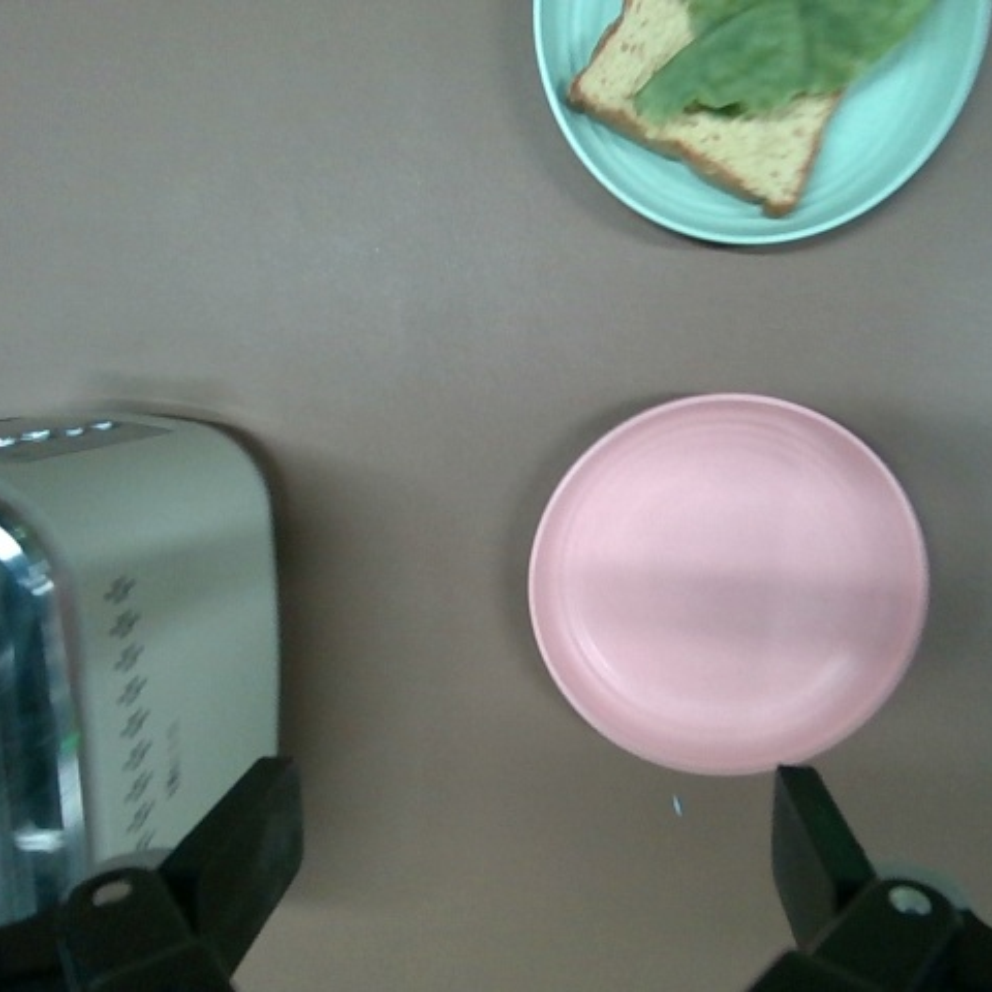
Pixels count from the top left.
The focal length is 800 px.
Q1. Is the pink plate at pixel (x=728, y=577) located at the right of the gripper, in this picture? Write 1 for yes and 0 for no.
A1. 1

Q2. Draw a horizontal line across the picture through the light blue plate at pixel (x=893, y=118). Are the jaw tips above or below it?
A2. below

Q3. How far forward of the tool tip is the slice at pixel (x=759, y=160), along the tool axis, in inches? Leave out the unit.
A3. 8.6

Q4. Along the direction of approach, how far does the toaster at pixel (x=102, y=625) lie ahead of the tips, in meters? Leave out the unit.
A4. 0.117

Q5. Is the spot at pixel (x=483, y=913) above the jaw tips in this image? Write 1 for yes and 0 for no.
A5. 0

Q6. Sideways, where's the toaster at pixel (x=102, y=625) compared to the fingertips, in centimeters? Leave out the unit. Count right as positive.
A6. -16.2

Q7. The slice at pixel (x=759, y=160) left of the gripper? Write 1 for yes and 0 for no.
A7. 0

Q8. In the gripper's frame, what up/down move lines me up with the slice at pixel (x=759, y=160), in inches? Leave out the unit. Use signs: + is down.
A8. -7.9

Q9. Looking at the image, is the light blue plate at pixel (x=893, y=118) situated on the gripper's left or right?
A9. right

